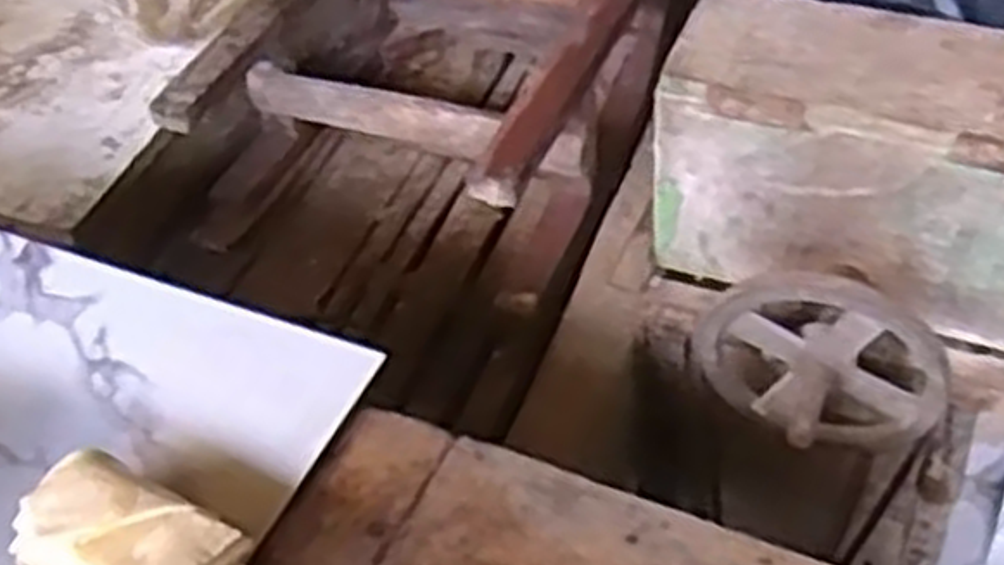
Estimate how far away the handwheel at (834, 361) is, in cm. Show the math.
Endpoints: (689, 361), (947, 361)
Physical size ≈ 21.1 cm
Size in the image = 947 - 689 = 258 px
Focal length ≈ 1280 px
Distance from the camera = focal length · physical size / size in the image = 1280 · 21.1 / 258 = 104.7 cm
